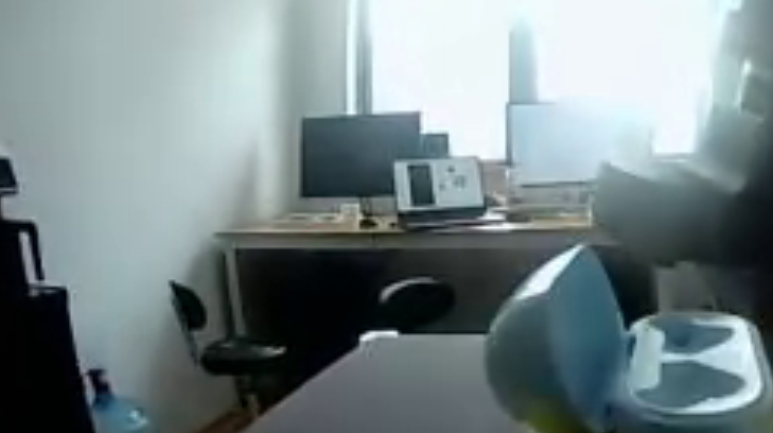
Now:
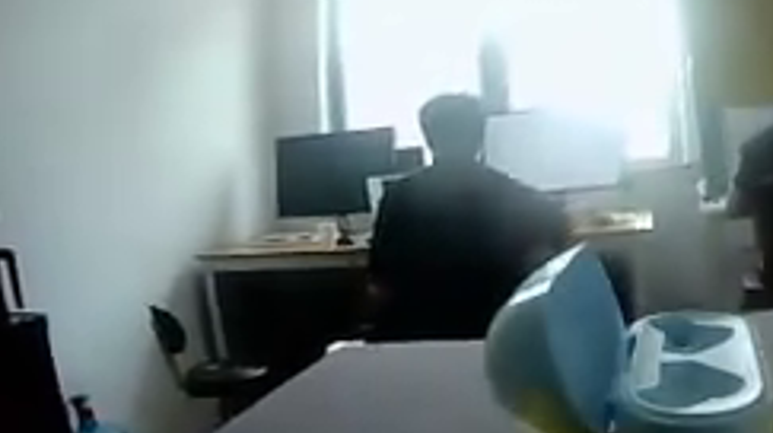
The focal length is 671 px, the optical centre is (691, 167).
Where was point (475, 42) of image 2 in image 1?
[506, 30]
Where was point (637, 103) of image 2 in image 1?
[667, 97]
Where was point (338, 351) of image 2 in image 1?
[371, 342]
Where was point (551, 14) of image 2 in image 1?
[583, 5]
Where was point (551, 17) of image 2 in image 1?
[583, 9]
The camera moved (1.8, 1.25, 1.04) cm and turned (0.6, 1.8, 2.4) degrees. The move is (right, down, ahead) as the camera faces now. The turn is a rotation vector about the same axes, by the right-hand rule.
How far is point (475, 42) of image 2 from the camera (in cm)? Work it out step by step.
Match in image 1: (506, 30)
Lens distortion: too large to triangulate
Estimated depth ≈ 266.1 cm
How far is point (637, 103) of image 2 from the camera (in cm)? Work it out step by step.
Match in image 1: (667, 97)
Lens distortion: small
Corrected for the turn = (667, 97) rotated by (-0.6, -1.8, -2.4) degrees = (643, 105)
Parallax in x = 643 - 637 = 6 px, too small to triangulate
Estimated depth ≈ 268.0 cm
